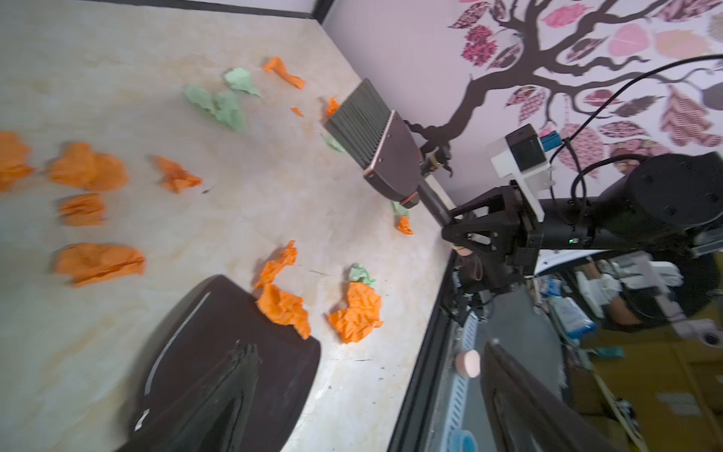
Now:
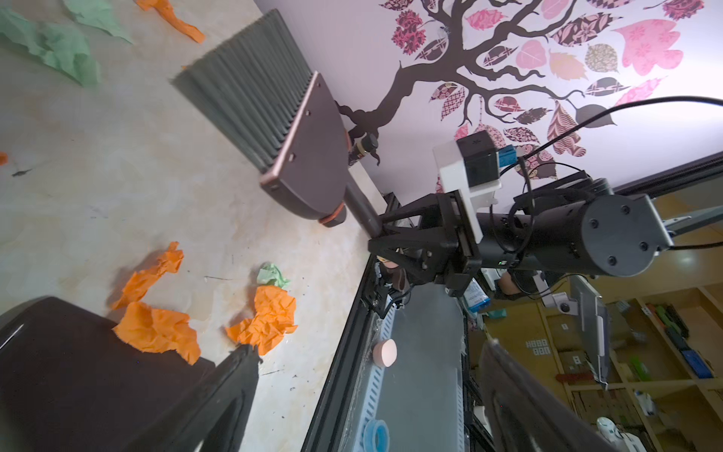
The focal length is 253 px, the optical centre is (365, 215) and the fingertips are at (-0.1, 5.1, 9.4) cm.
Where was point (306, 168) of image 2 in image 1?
[390, 166]
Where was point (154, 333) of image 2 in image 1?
[281, 309]
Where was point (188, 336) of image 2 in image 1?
[301, 316]
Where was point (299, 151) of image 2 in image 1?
[385, 157]
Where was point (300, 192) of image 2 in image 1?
[387, 179]
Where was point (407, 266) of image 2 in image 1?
[479, 252]
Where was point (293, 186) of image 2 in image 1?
[382, 175]
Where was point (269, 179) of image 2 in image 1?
[368, 171]
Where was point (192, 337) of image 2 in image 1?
[305, 317]
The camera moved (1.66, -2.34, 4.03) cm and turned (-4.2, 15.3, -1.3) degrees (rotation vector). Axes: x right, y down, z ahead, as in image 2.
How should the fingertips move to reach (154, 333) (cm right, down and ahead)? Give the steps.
In image 1: (281, 309)
Lens distortion: small
Without the rotation = (281, 309) rotated by (4.2, -15.3, 1.3) degrees = (198, 297)
Parallax in x = 198 - 154 = 44 px
Pixels from centre = 198 - 365 = -167 px
Depth = (focal length * move right - pixels from centre * move ahead) / parallax = (253 * 1.66 - (-167) * 4.03) / 44 = (419.98 - (-673.01)) / 44 = 1092.99 / 44 = 24.8 cm
Right of the camera ~ -20.7 cm
Down from the camera ~ 10.8 cm
Offset = (right, down, depth) - fingertips = (-20.7, 10.8, 24.8) - (-0.1, 5.1, 9.4) = (-20.6, 5.7, 15.4) cm
Between the fingers? no
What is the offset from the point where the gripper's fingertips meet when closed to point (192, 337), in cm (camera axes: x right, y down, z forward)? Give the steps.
In image 1: (305, 317)
Lens distortion: small
Without the rotation = (305, 317) rotated by (4.2, -15.3, 1.3) degrees = (227, 303)
Parallax in x = 227 - 192 = 35 px
Pixels from centre = 227 - 365 = -138 px
Depth = (focal length * move right - pixels from centre * move ahead) / parallax = (253 * 1.66 - (-138) * 4.03) / 35 = (419.98 - (-556.14)) / 35 = 976.12 / 35 = 27.9 cm
Right of the camera ~ -19.1 cm
Down from the camera ~ 12.6 cm
Offset = (right, down, depth) - fingertips = (-19.1, 12.6, 27.9) - (-0.1, 5.1, 9.4) = (-19.0, 7.5, 18.5) cm
Between the fingers? no
